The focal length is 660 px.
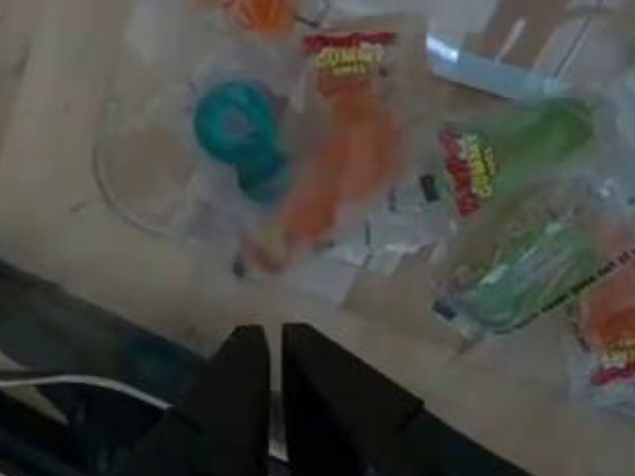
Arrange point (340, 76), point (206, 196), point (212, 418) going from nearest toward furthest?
point (212, 418) < point (340, 76) < point (206, 196)

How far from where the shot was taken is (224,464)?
0.202 feet

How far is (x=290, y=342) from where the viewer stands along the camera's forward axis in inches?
3.90

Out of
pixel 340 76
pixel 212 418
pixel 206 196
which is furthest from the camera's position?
pixel 206 196

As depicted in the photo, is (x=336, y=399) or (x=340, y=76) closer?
(x=336, y=399)

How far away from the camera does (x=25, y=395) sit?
0.242 meters

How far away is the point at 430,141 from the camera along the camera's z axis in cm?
21.3

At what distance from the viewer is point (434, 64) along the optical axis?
8.27 inches

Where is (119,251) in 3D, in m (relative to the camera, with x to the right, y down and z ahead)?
(-0.073, 0.005, 0.236)

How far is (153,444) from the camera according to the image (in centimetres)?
6.5

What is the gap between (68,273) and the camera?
24.0 cm

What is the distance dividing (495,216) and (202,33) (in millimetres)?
110

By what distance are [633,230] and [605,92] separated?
4.4 centimetres

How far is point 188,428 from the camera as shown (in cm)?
6.9

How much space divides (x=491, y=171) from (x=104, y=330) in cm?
14.4

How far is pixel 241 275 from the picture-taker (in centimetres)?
23.5

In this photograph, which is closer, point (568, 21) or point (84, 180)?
point (568, 21)

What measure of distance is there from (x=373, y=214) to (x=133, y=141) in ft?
0.283

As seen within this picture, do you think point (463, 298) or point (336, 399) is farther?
point (463, 298)

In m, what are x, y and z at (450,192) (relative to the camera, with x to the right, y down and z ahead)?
(0.040, -0.014, 0.211)

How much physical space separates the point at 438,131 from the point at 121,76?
106mm

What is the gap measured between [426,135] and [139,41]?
3.90 inches

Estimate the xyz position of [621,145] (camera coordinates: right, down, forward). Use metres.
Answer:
(0.089, -0.028, 0.215)
